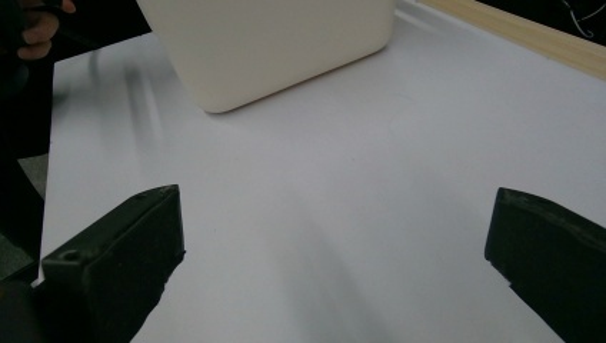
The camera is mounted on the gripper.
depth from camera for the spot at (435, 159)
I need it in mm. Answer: It's roughly 253 millimetres from the lens.
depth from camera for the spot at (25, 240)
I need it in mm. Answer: It's roughly 463 millimetres from the lens.
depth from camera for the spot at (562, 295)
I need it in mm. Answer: It's roughly 65 millimetres from the lens.
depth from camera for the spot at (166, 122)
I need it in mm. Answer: It's roughly 340 millimetres from the lens.
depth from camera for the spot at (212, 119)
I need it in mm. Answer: It's roughly 330 millimetres from the lens.
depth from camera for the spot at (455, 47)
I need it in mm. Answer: It's roughly 357 millimetres from the lens.
